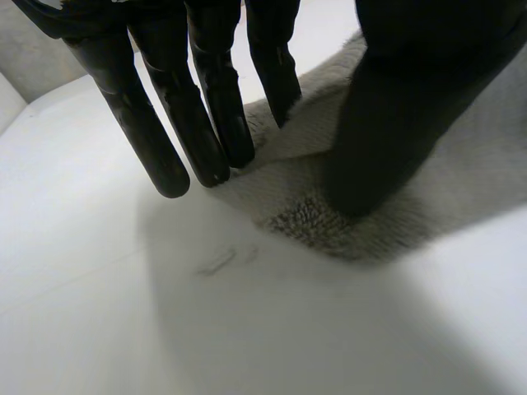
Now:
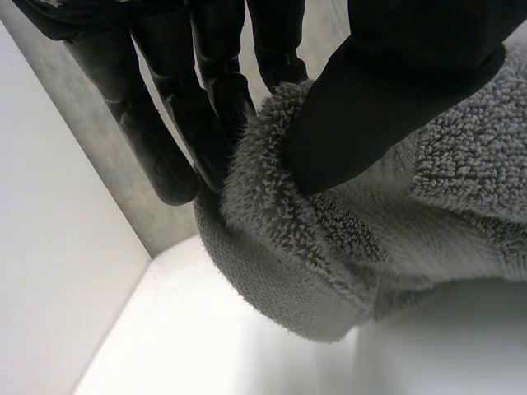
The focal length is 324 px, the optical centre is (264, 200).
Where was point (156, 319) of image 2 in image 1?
[32, 146]
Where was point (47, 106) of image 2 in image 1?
out of view
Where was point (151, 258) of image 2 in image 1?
[27, 103]
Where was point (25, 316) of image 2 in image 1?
out of view
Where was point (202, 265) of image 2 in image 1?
[93, 95]
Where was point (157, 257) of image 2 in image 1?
[35, 100]
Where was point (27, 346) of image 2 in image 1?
out of view
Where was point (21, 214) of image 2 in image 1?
out of view
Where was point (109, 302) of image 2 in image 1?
out of view
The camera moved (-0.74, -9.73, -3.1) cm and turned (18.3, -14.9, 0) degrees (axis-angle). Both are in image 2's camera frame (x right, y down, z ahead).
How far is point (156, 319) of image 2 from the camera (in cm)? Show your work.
Same point in image 1: (32, 146)
Lens distortion: small
Without the rotation = (32, 146) rotated by (-18.3, 14.9, 0) degrees = (142, 251)
Parallax in y = 251 - 319 = -68 px
Pixels from centre = 251 - 200 = 51 px
Depth = (focal length * move down - pixels from centre * move ahead) / parallax = (324 * (-9.73) - 51 * (-3.1)) / (-68) = (-3152.52 - (-158.1)) / (-68) = -2994.42 / (-68) = 44.0 cm
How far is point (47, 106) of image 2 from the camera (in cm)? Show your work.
Same point in image 1: out of view, so can't triangulate
Depth by eye ~ 59.4 cm
